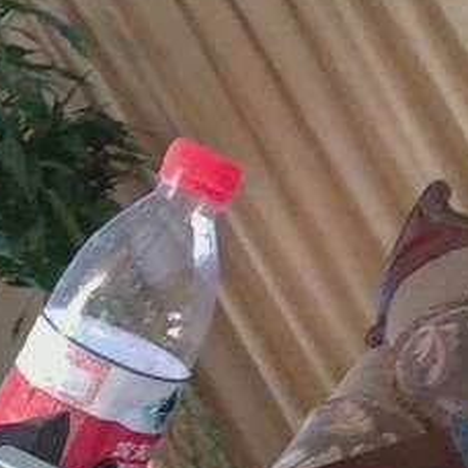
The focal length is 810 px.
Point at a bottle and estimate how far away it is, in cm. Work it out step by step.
Location: (105, 358)
Edges: (64, 274), (201, 340)
Apparent size = sqrt((201 - 64)^2 + (340 - 274)^2) = 152 px
Real size: about 6.0 cm
Distance from the camera = focal length * real size / apparent size = 810 * 6.0 / 152 = 32.0 cm
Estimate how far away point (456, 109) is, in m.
2.281
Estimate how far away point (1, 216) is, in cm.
217.1
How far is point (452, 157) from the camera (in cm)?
232.7
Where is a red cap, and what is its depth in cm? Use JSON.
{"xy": [193, 165], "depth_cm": 31.0}
